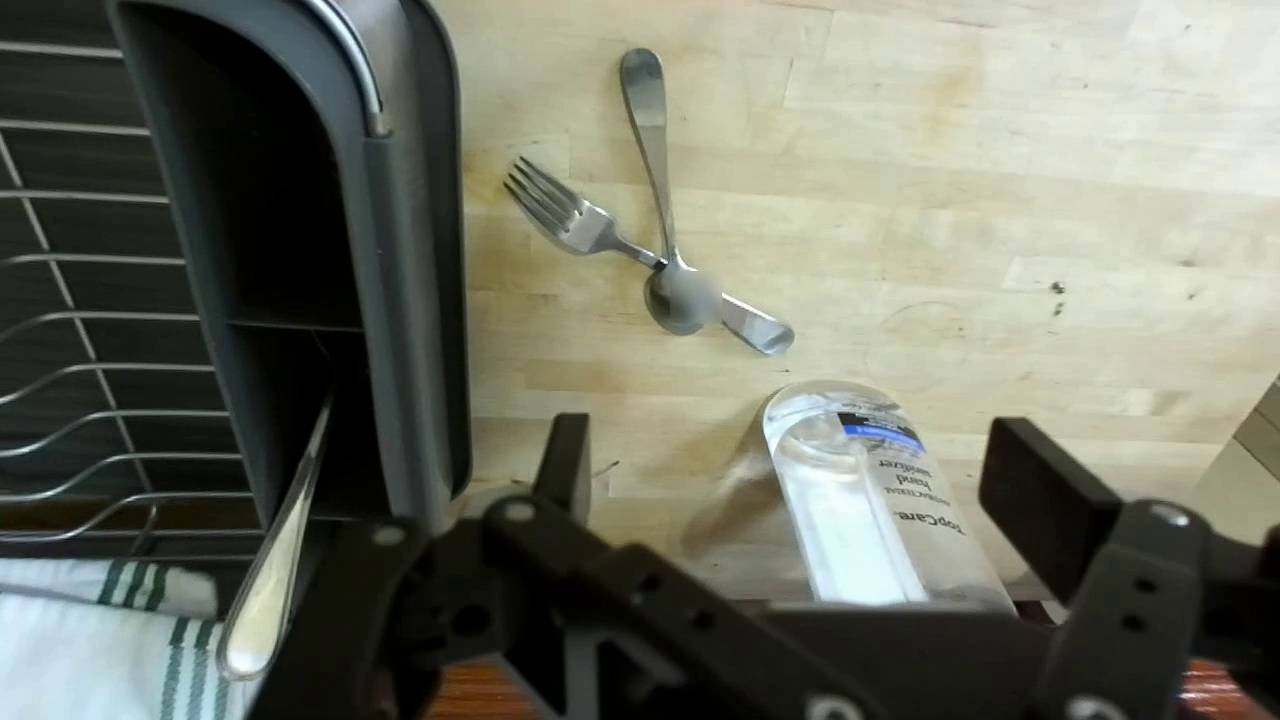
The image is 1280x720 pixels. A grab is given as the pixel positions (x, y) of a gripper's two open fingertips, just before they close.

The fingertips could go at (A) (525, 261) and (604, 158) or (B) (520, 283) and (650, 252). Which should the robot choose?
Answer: A

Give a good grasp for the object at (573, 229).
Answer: [[546, 259], [599, 176]]

